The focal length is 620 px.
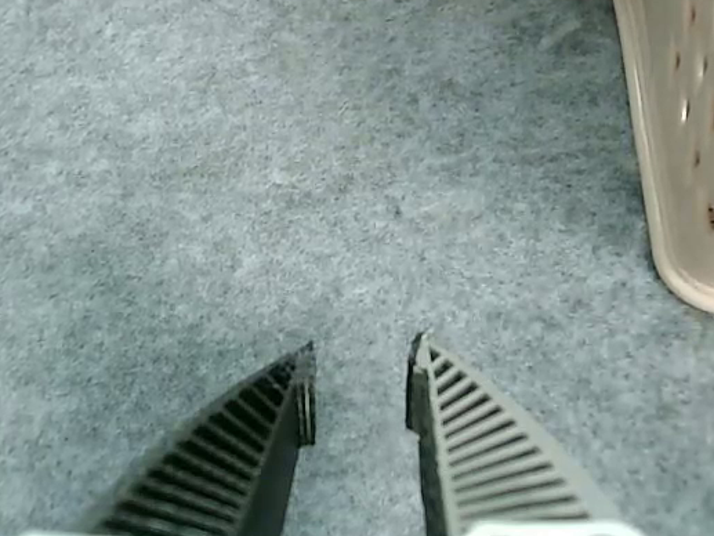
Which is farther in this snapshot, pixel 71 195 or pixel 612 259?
pixel 71 195

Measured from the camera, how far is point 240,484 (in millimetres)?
94

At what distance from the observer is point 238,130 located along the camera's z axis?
223mm

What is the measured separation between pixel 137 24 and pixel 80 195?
0.275 ft

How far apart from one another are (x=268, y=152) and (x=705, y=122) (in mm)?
132

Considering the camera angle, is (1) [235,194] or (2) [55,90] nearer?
(1) [235,194]

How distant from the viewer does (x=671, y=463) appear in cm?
15.1

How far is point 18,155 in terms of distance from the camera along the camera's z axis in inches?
9.36

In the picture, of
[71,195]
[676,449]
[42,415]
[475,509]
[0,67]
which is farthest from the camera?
[0,67]

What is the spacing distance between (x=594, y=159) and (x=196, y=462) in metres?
0.15

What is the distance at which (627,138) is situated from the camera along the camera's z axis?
192 mm

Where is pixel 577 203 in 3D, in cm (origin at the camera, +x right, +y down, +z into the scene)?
(6.5, -1.9, 18.5)

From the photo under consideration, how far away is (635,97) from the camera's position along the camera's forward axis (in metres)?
0.19

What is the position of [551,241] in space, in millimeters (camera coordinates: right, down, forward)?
(56, -8, 182)

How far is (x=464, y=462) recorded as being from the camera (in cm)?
9.3

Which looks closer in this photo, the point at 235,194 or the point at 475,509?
the point at 475,509

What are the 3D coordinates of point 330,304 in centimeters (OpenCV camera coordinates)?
(-0.8, 1.1, 18.5)

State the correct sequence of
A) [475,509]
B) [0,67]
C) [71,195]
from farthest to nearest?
[0,67], [71,195], [475,509]

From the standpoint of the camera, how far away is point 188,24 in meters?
0.25

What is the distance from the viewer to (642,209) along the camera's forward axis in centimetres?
18.2

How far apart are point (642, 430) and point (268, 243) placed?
0.386 feet

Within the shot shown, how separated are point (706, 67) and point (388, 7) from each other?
12.7cm

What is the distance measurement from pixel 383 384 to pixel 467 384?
6.3 cm
